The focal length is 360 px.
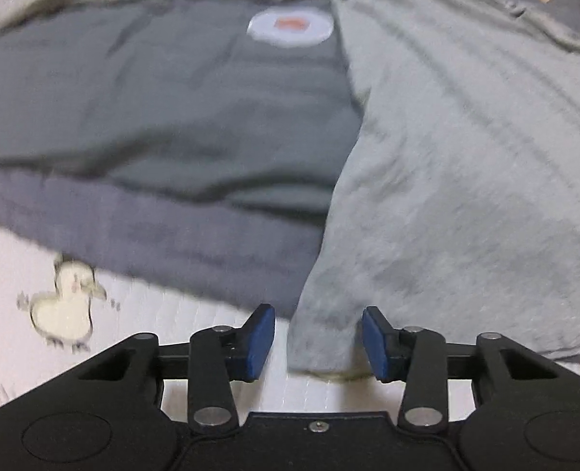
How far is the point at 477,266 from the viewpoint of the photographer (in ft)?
0.618

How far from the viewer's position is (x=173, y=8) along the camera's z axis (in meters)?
0.252

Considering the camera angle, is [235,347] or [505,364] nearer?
[505,364]

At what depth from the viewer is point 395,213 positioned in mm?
189

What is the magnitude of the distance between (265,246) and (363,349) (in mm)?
74

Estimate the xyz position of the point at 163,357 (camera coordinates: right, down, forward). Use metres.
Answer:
(-0.036, 0.034, 0.094)

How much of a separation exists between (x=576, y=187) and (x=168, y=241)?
29.7cm

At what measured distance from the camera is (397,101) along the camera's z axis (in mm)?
225

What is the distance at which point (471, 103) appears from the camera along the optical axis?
240mm

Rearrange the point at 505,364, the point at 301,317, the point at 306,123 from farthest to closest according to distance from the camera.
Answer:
the point at 306,123 → the point at 301,317 → the point at 505,364

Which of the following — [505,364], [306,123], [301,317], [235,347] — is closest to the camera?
[505,364]

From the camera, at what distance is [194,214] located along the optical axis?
0.195 m

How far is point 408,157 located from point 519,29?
342 mm

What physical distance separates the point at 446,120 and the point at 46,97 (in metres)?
0.281

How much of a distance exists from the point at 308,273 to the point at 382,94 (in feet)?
0.433

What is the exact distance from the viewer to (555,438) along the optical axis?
4.3 cm

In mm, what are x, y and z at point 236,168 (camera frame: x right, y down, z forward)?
(-29, -36, 191)

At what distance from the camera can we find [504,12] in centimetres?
34.1

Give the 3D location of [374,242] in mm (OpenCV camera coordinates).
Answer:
(44, 4, 185)

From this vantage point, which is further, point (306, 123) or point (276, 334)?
point (306, 123)

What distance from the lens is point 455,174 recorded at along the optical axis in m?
0.202

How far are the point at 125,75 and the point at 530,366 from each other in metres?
0.261

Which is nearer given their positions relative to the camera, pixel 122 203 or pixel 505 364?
pixel 505 364
